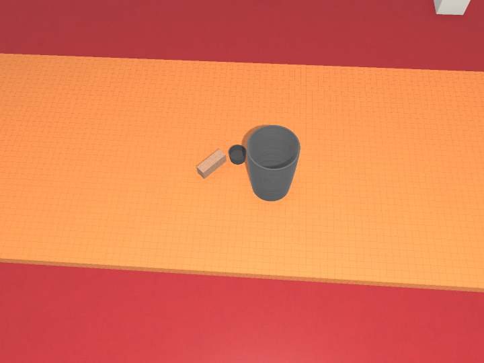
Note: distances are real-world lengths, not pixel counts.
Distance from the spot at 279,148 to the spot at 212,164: 14.6 cm
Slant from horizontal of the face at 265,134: 88°
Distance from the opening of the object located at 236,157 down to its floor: 1.8 cm
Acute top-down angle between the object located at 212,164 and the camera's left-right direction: 44°
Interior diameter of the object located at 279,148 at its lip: 9.4 cm
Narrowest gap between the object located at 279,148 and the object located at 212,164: 6.9 cm
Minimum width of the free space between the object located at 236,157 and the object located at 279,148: 3.5 cm
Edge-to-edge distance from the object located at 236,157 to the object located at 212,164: 0.7 cm
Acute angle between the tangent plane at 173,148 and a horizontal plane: 0°
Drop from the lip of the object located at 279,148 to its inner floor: 14.1 cm
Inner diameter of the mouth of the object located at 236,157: 3.6 cm
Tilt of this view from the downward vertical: 29°
